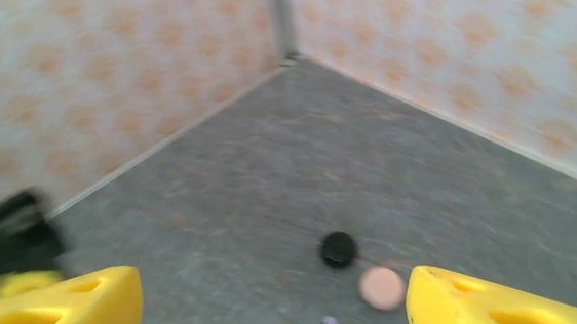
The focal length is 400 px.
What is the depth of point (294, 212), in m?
0.59
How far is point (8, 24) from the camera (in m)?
0.59
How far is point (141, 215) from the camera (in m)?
0.64
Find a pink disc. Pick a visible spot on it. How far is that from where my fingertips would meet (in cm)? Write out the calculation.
Where the fingertips would meet: pixel (274, 283), depth ≈ 9.3 cm
Pink disc: pixel (382, 287), depth ≈ 46.6 cm
Forward = object depth - fingertip depth = 46.6 - 9.3 = 37.3 cm
Right of the fingertips ≈ 12.7 cm
Down from the fingertips ≈ 14.5 cm
Total distance = √(forward² + right² + down²) = √(37.3² + 12.7² + 14.5²) = 42.0 cm
